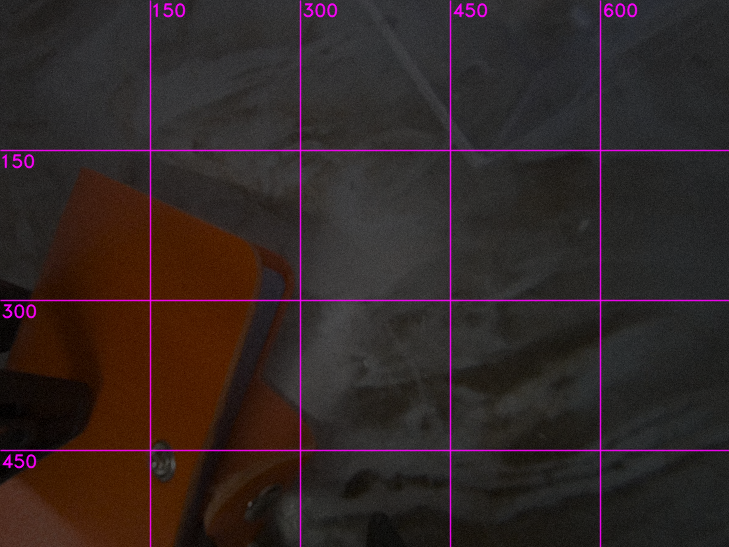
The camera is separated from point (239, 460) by 89 mm.
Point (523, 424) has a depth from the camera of 96 mm.
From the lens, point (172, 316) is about 88 mm away.
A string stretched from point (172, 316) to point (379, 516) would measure 63 mm.
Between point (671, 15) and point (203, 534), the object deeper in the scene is point (671, 15).
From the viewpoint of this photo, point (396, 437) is 98 mm away.
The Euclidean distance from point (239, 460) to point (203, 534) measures 16 mm.
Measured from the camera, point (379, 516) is 91 mm away.
